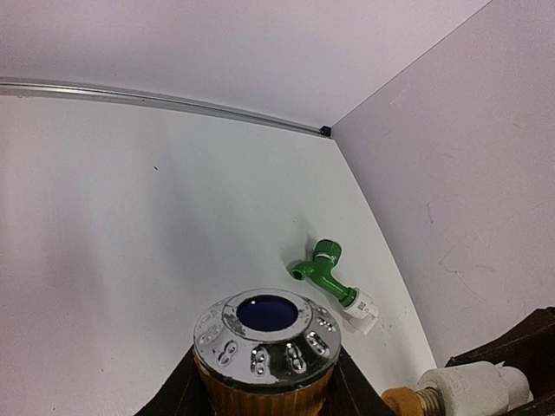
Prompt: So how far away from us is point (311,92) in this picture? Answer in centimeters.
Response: about 56.3 cm

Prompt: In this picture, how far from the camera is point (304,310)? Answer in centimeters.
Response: about 7.3 cm

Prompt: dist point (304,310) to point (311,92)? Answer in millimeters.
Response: about 555 mm

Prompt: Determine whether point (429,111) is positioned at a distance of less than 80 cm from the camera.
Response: yes

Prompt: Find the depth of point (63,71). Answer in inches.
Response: about 11.3 in

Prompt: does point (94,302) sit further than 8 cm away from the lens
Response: yes

